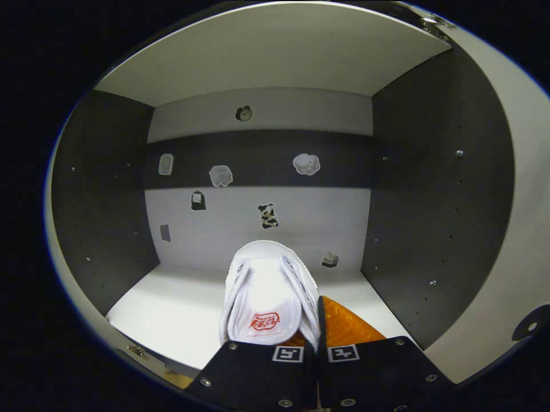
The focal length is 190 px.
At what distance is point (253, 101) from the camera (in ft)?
1.037

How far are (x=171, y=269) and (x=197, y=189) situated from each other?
0.812 feet

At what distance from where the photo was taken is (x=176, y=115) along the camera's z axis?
0.323m

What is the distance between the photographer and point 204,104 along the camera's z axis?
1.049 feet

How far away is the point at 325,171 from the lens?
0.337 metres

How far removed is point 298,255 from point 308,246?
1.22 inches

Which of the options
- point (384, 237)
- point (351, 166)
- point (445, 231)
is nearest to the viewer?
point (445, 231)

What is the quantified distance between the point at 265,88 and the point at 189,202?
1.026 ft

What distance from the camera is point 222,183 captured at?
1.165 ft

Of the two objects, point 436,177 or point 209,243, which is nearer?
point 436,177

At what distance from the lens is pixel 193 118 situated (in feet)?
1.073

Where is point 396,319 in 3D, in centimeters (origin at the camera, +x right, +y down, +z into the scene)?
(18.4, 21.1, 19.2)

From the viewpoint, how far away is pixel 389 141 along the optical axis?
9.72 inches

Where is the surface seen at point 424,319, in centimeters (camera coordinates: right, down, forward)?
(17.7, 16.6, 12.7)

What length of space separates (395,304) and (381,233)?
14.8cm

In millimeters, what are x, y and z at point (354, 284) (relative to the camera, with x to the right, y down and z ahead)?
(161, 189, 326)

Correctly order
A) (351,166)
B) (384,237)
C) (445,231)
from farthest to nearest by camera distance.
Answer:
(351,166), (384,237), (445,231)

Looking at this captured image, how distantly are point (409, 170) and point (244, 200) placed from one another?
0.968ft

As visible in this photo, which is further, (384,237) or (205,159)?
(205,159)

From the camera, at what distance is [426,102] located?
133 mm

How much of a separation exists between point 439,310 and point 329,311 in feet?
0.504

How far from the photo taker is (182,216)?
375 millimetres

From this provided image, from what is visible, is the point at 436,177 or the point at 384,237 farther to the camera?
the point at 384,237
